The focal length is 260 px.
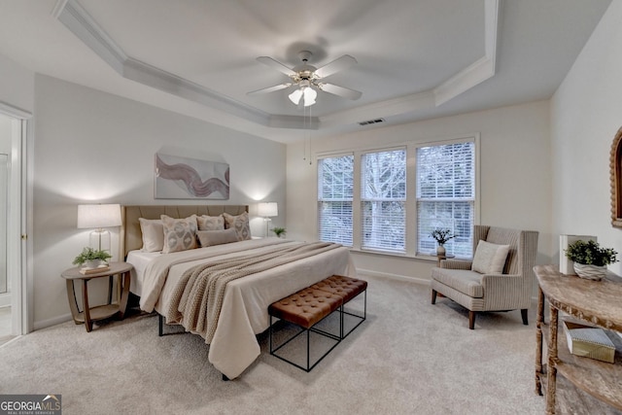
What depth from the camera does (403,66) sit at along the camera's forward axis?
9.87 ft

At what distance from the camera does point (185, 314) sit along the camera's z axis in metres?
2.21

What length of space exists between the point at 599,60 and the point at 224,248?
4.05 m

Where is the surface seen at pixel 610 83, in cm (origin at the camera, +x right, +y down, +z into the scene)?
(220, -91, 190)

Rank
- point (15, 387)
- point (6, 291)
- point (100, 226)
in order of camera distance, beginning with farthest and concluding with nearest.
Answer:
point (6, 291), point (100, 226), point (15, 387)

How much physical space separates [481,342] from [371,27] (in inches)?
124

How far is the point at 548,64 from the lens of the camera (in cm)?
264

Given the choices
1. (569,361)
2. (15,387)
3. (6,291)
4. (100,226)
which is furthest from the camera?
(6,291)

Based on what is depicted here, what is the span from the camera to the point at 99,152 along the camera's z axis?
3.20 m

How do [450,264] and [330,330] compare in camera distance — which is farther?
[450,264]

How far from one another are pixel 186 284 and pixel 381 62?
3.07m

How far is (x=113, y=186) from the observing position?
3324 mm

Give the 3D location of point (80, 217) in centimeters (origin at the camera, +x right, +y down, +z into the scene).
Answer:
(-248, 10, 278)

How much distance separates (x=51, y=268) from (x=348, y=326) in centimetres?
333

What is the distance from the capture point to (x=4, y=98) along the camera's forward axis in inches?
95.3

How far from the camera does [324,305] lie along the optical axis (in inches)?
90.6

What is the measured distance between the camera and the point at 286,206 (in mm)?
6082

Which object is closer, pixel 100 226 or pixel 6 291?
pixel 100 226

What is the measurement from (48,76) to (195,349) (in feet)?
10.8

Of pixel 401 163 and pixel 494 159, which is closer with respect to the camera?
pixel 494 159

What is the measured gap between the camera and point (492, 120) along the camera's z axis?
3.79 m

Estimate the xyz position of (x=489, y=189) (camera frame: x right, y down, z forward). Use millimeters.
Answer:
(2630, -272, 3816)

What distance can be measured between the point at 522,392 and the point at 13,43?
4.97 meters
